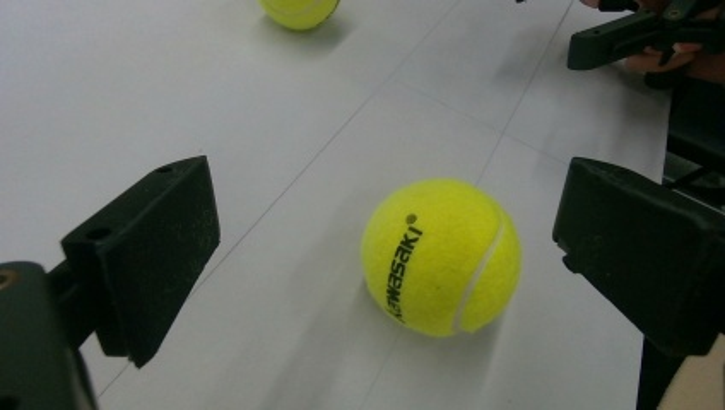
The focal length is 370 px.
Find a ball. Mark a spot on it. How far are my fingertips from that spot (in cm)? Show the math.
Where the fingertips would meet: pixel (378, 188), depth: about 10.8 cm
Ball: pixel (443, 255), depth: about 13.3 cm
Ahead = object depth - fingertip depth = 13.3 - 10.8 = 2.5 cm
Right of the fingertips: about 2.4 cm
Down from the fingertips: about 2.3 cm
Straight-line distance = sqrt(ahead^2 + right^2 + down^2) = sqrt(2.5^2 + 2.4^2 + 2.3^2) = 4.2 cm
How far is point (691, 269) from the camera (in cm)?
6.3
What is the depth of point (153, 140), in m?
0.220
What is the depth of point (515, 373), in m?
0.172
